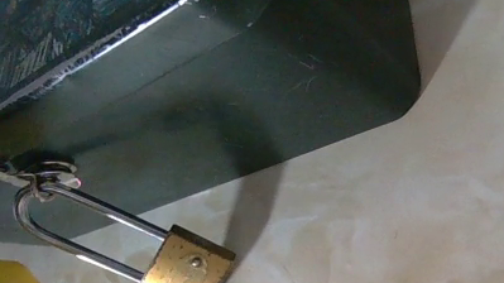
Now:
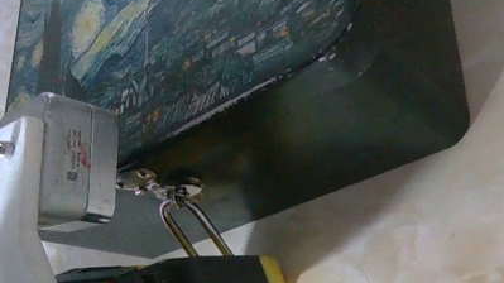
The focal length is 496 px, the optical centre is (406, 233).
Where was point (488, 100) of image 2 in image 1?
[443, 60]
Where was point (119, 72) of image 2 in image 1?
out of view
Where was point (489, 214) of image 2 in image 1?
[442, 210]
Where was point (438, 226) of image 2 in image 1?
[380, 223]
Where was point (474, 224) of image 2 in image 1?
[423, 222]
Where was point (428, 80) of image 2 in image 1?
[358, 34]
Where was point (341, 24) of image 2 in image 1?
out of view
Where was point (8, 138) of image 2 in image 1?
out of view
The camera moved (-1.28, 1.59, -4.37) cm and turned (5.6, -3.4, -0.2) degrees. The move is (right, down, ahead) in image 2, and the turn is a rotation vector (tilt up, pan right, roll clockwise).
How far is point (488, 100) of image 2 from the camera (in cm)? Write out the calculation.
In image 1: (443, 60)
Lens distortion: small
With the camera's turn undone = (443, 60) rotated by (-5.6, 3.4, 0.2) degrees = (472, 112)
Disparity in x = 472 - 488 = -16 px
Pixels from centre = 472 - 406 = 66 px
Depth = (focal length * move right - pixels from centre * move ahead) / disparity = (496 * (-1.28) - 66 * (-4.37)) / (-16) = (-634.88 - (-288.42)) / (-16) = -346.46 / (-16) = 21.7 cm
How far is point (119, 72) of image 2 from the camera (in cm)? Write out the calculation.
In image 1: out of view, so can't triangulate
Depth by eye ~ 21.0 cm
